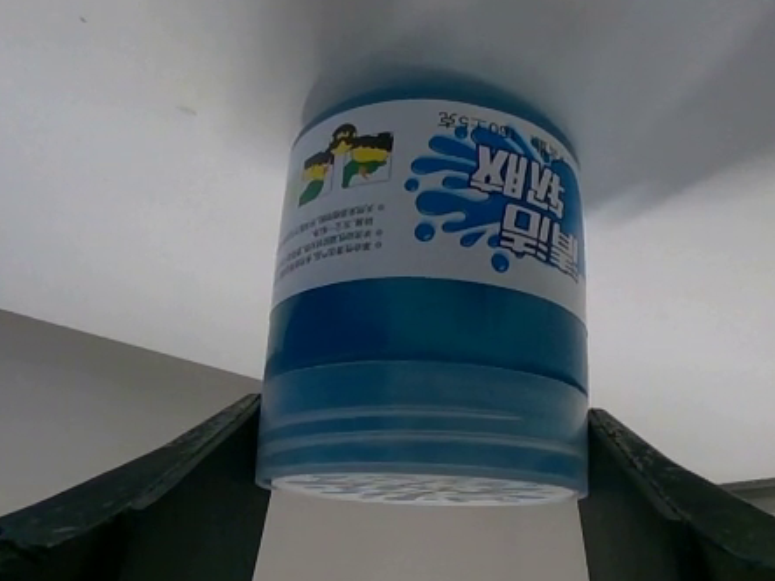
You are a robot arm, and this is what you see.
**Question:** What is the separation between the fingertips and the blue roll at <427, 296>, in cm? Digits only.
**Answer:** 4.3

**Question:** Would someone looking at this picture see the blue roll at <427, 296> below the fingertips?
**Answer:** no

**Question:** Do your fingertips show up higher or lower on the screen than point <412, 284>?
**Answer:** lower

